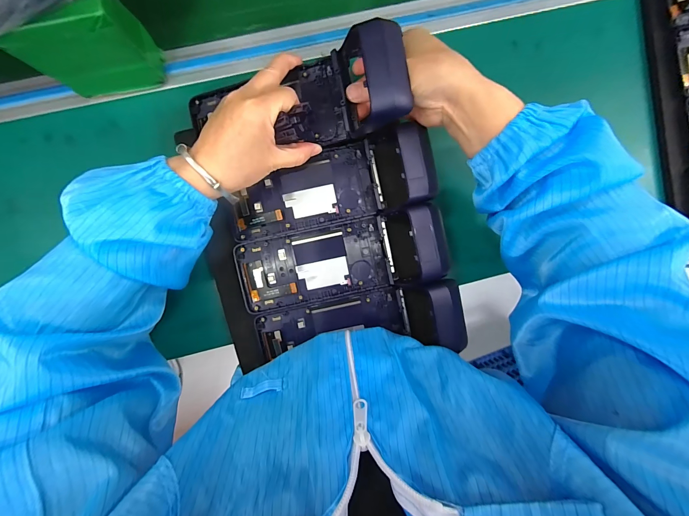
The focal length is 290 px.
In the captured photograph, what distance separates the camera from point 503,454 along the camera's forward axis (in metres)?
0.20

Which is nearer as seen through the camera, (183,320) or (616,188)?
(616,188)

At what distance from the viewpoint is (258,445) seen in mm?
224

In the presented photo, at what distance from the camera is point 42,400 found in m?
0.19

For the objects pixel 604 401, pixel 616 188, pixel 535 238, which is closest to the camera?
pixel 604 401

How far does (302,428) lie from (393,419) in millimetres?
70

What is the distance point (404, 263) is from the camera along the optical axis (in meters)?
0.34

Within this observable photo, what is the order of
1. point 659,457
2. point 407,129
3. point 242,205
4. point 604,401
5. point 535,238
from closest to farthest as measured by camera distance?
point 659,457 < point 604,401 < point 535,238 < point 407,129 < point 242,205

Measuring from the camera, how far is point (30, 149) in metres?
0.33

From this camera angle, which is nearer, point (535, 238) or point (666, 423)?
point (666, 423)

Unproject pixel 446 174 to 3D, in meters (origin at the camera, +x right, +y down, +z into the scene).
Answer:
(0.117, -0.096, 0.340)

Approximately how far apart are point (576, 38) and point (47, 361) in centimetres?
59.2

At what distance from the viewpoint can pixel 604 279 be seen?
218 millimetres

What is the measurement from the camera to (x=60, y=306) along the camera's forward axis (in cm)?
20.9

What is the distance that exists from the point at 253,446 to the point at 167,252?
0.558 feet

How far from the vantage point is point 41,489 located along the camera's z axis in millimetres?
159

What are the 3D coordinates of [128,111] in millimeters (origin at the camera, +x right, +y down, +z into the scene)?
(-244, -165, 332)

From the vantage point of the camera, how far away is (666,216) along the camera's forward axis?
0.710 feet

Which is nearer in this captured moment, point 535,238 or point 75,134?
point 535,238

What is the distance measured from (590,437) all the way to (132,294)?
1.093 feet

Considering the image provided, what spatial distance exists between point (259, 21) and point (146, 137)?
0.19 metres

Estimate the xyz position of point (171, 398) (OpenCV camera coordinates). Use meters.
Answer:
(-0.170, 0.138, 0.289)

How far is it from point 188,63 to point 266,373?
0.35 metres
